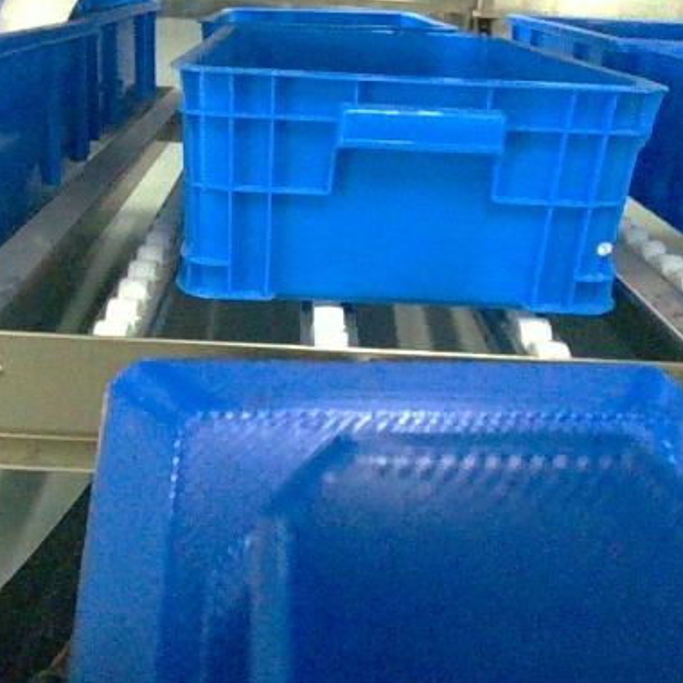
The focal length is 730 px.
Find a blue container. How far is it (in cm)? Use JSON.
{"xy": [437, 168], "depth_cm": 46.7}
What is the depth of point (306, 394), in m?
0.081
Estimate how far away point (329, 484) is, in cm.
7.0
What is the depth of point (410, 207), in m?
0.480
